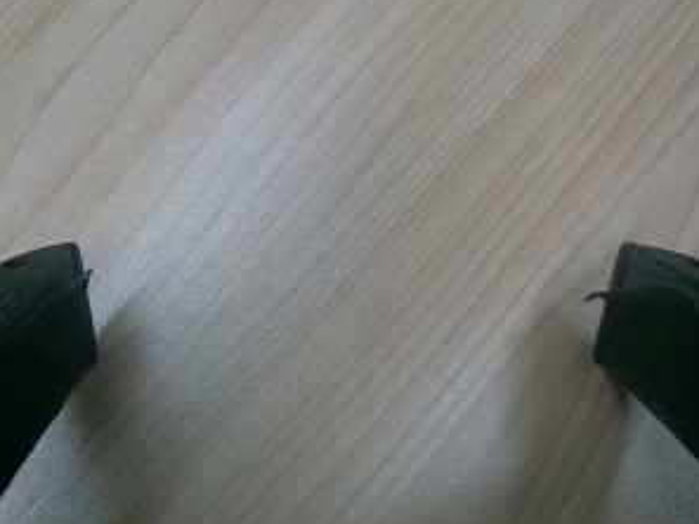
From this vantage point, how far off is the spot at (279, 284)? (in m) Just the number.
0.100
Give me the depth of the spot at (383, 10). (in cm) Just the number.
13.2
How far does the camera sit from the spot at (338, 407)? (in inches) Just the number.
3.6
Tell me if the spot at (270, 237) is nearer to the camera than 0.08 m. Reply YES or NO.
NO
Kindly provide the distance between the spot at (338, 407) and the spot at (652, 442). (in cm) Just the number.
5.6
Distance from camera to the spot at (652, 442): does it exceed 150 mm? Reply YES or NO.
NO
